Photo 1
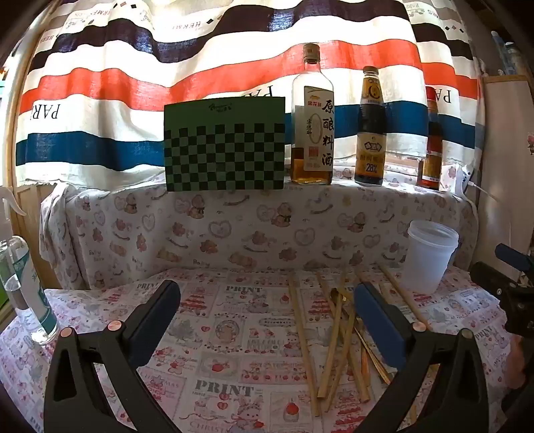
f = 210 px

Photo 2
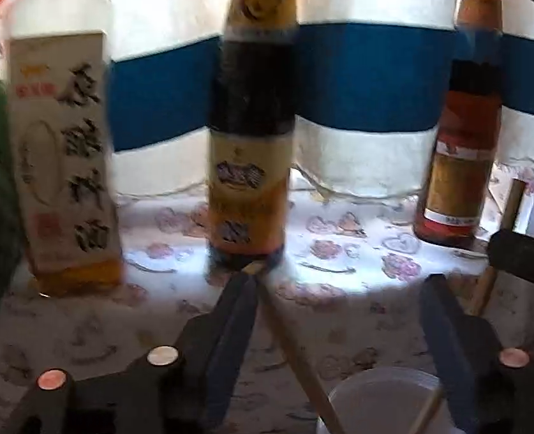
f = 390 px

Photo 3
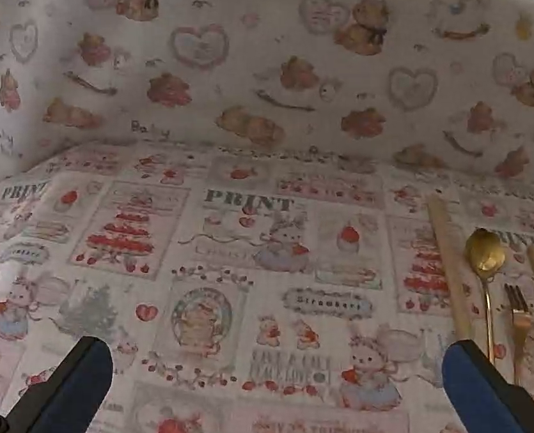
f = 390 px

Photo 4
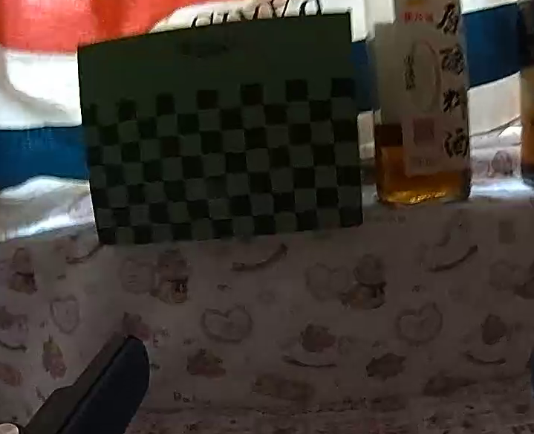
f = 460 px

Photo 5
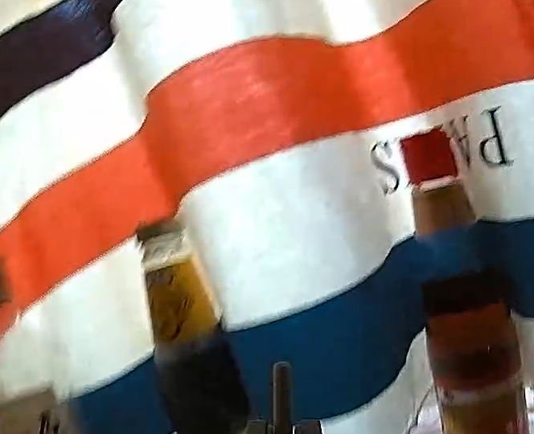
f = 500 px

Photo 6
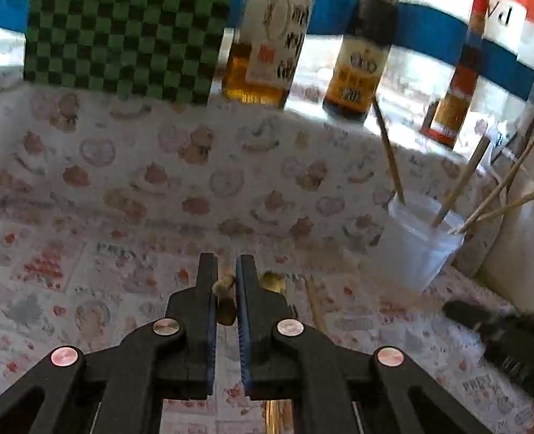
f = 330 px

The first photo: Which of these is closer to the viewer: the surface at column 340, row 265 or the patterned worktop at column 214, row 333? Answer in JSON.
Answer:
{"result": "patterned worktop at column 214, row 333"}
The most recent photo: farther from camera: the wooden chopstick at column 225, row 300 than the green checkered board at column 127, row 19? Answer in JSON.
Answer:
{"result": false}
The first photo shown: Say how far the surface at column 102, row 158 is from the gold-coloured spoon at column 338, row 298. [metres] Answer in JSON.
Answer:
{"result_m": 0.462}
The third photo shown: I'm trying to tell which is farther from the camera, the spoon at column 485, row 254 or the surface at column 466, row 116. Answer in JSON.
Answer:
{"result": "surface at column 466, row 116"}
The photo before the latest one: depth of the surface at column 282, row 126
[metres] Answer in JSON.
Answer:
{"result_m": 0.253}
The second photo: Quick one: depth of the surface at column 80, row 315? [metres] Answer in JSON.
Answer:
{"result_m": 0.226}
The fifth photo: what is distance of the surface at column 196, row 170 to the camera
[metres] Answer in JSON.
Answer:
{"result_m": 0.260}
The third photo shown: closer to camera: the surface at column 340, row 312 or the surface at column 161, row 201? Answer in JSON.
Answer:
{"result": "surface at column 340, row 312"}
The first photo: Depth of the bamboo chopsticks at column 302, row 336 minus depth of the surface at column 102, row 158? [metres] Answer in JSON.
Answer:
{"result_m": -0.072}
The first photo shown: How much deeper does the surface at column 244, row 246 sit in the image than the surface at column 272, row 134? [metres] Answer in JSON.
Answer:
{"result_m": 0.070}
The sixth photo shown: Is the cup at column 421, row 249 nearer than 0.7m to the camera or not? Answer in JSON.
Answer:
{"result": true}
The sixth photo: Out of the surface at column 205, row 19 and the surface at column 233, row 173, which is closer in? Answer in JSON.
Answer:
{"result": "surface at column 205, row 19"}
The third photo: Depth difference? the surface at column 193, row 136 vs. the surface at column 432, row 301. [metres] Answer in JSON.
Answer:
{"result_m": 0.081}
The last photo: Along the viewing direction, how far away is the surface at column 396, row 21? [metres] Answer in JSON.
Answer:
{"result_m": 0.322}
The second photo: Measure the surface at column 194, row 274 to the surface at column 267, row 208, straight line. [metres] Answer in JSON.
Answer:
{"result_m": 0.070}
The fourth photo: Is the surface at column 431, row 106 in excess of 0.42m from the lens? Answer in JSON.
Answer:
{"result": false}
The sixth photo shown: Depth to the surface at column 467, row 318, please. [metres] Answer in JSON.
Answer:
{"result_m": 0.196}
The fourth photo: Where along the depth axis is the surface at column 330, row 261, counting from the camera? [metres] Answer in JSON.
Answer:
{"result_m": 0.295}
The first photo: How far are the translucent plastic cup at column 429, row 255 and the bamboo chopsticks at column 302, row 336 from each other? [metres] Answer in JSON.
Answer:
{"result_m": 0.218}
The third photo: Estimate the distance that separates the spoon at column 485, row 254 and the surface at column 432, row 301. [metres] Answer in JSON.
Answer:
{"result_m": 0.048}
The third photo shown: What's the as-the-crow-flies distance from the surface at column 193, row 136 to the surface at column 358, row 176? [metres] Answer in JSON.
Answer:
{"result_m": 0.118}
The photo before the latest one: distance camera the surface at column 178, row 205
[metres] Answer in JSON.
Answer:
{"result_m": 0.307}
